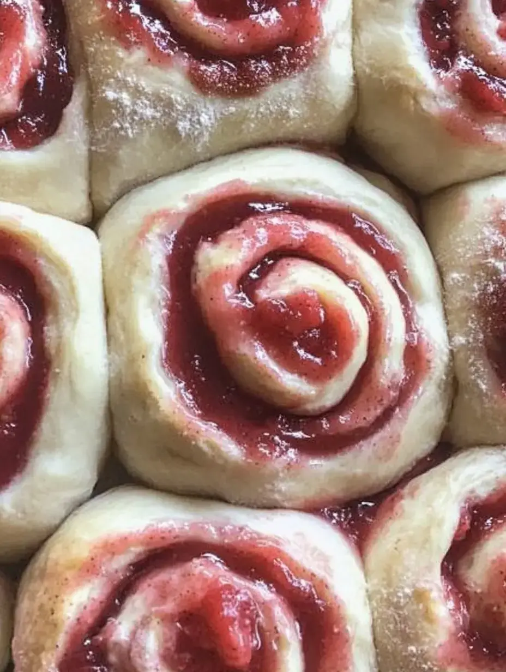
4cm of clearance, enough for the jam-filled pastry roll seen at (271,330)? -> no
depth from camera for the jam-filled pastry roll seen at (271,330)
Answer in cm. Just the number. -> 31.0
